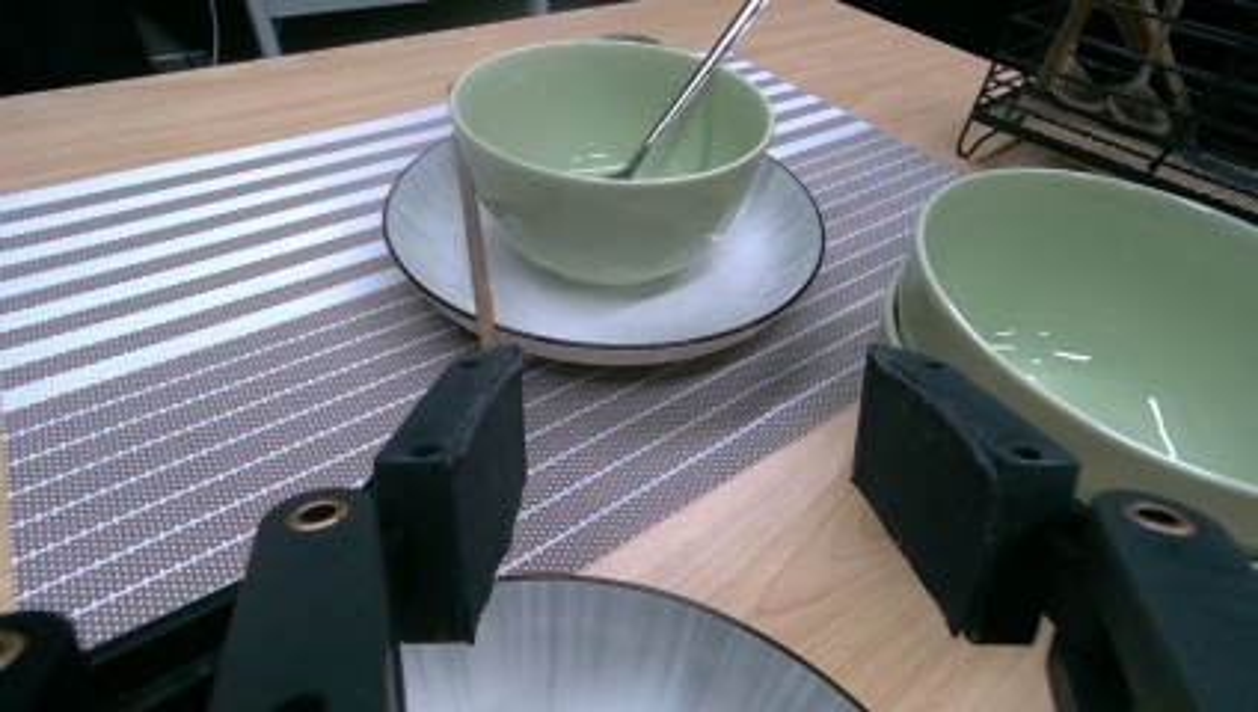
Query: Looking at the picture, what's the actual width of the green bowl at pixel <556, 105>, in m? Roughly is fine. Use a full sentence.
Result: The estimated width of the green bowl at pixel <556, 105> is 0.10 m.
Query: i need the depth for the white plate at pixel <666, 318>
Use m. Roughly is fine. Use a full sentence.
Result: The camera is separated from the white plate at pixel <666, 318> by 0.26 m.
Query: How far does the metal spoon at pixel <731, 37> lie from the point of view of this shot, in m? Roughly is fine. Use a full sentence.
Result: From the lens, the metal spoon at pixel <731, 37> is about 0.27 m away.
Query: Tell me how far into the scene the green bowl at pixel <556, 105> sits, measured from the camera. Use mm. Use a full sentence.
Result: The camera sees the green bowl at pixel <556, 105> at a depth of 285 mm.
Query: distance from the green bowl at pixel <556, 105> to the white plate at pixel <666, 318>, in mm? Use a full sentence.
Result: Taking depth into account, the green bowl at pixel <556, 105> and the white plate at pixel <666, 318> are 111 mm apart.
